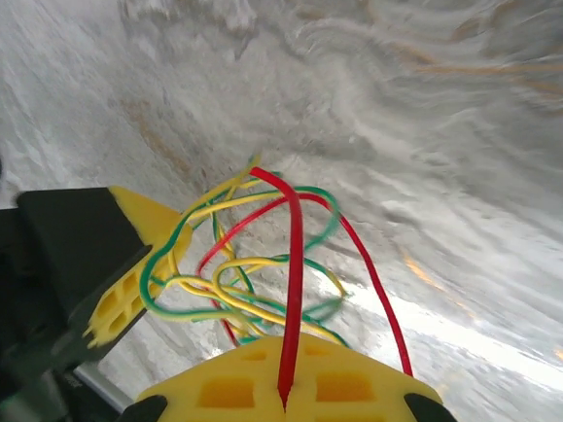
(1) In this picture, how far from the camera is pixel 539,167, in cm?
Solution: It's 12.8cm away.
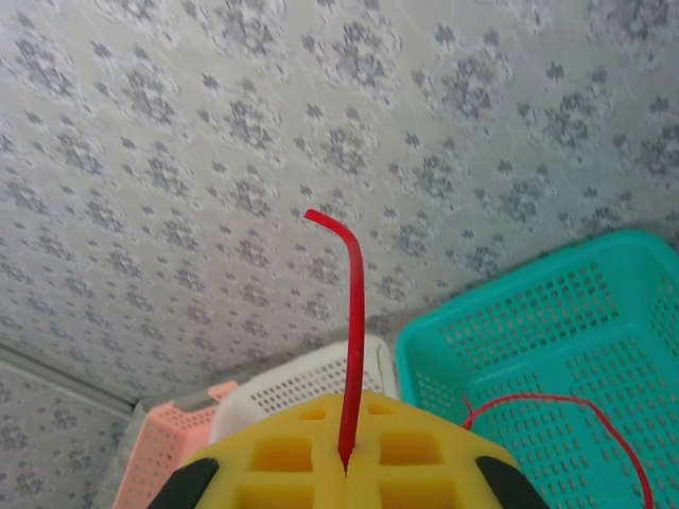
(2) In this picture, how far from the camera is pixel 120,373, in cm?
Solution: It's 81.8cm away.
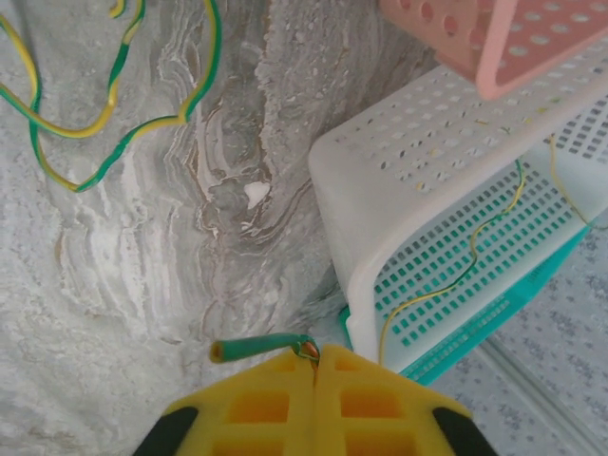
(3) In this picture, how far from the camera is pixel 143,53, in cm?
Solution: It's 15.1cm away.
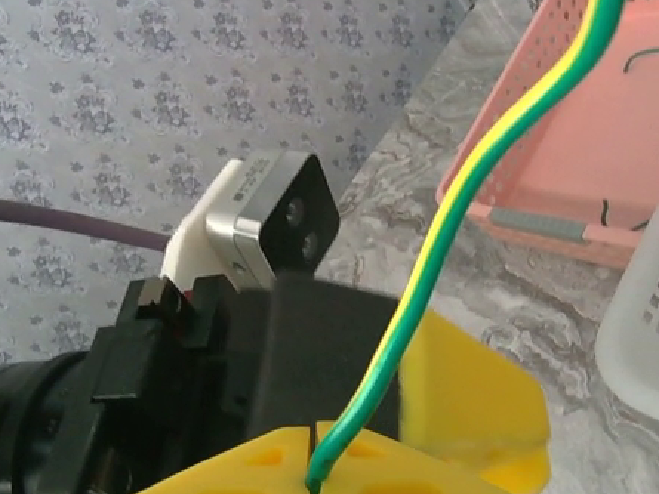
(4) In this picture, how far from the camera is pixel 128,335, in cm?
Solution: It's 13.0cm away.
